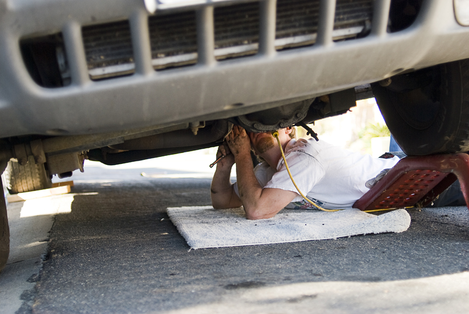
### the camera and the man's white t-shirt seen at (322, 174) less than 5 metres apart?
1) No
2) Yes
2) Yes

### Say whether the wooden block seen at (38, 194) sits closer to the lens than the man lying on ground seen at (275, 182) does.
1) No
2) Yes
1) No

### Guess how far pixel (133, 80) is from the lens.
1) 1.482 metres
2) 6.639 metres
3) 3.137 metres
1) 1.482 metres

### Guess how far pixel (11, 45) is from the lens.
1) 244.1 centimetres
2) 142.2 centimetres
2) 142.2 centimetres

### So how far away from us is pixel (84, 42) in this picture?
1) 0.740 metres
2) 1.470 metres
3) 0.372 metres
2) 1.470 metres

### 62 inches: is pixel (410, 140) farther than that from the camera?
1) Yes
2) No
1) Yes

